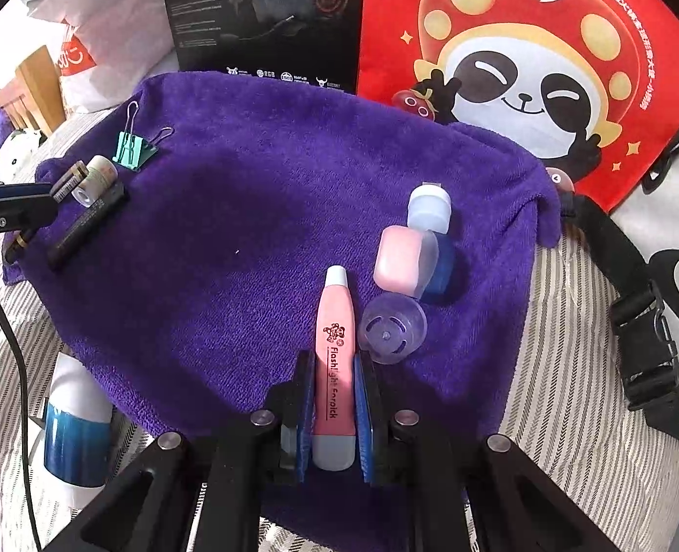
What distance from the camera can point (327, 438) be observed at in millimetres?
100

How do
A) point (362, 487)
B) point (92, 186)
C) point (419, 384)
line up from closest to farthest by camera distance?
point (362, 487), point (419, 384), point (92, 186)

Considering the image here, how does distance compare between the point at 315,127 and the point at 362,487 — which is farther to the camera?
the point at 315,127

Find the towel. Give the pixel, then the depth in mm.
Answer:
(254,245), 154 mm

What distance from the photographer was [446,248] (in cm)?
13.6

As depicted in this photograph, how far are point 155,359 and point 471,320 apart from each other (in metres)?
0.153

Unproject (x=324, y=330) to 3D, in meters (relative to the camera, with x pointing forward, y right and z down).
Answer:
(0.122, -0.006, 0.022)

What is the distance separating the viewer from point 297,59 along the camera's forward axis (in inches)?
7.96

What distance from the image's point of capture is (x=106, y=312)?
0.132 m

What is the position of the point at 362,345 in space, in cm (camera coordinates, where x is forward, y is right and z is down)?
(12.6, 1.0, 3.0)

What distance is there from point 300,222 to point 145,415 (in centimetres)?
12.1

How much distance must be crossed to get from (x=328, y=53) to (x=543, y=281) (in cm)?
22.7

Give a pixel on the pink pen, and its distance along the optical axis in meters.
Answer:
[334, 362], 0.114 meters

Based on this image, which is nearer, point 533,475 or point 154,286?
point 533,475

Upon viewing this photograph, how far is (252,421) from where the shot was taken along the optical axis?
0.241 ft

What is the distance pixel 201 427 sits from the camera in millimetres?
106

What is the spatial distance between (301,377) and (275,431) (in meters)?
0.028

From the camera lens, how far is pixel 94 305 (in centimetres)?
13.3

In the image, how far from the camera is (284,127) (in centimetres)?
19.5
